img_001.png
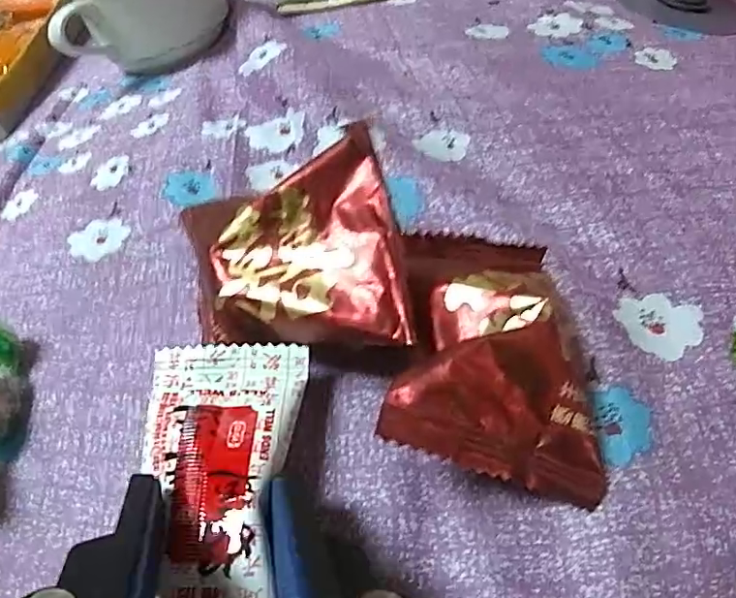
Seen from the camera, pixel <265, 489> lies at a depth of 117 millimetres.
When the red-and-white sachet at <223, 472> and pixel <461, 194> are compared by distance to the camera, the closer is the red-and-white sachet at <223, 472>.
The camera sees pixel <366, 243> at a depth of 128 millimetres.
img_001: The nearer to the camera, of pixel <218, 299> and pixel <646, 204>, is pixel <218, 299>.
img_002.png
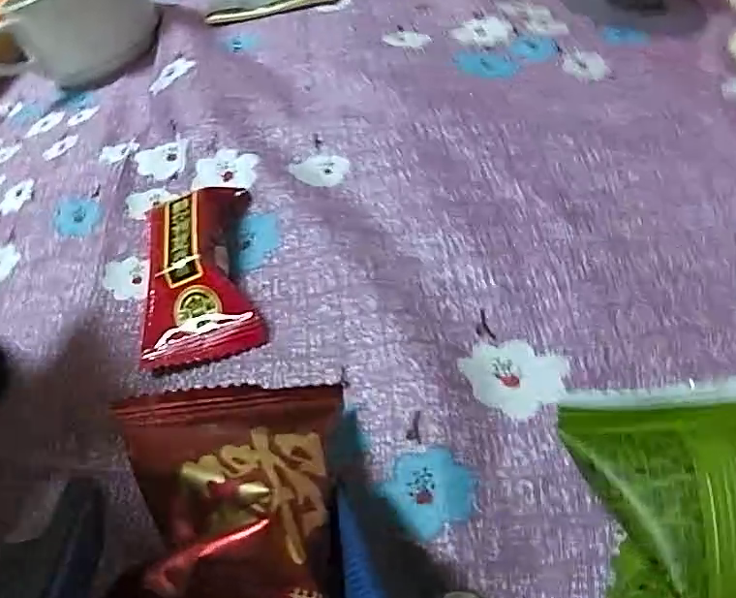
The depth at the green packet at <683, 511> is 85 millimetres.
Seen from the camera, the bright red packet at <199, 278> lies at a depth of 159 millimetres.
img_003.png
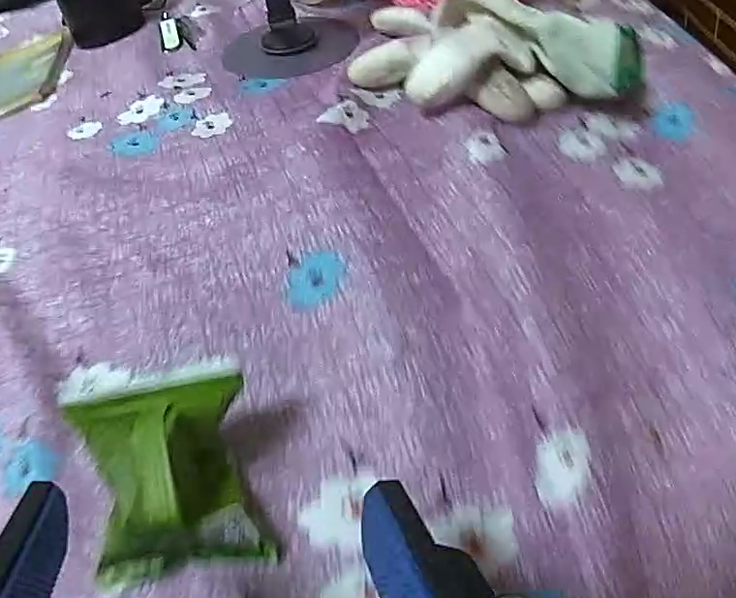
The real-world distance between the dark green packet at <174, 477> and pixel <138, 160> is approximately 187 millimetres.
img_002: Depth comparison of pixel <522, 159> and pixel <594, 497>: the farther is pixel <522, 159>.
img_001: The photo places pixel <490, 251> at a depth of 145 millimetres.
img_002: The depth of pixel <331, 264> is 168 millimetres.
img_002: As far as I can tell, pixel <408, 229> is 175 millimetres from the camera.
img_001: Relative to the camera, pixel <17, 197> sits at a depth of 238 millimetres.
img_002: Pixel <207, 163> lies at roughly 205 millimetres from the camera.
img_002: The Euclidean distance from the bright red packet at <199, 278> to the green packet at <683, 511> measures 131 millimetres.
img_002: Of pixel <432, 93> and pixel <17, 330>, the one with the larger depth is pixel <432, 93>.
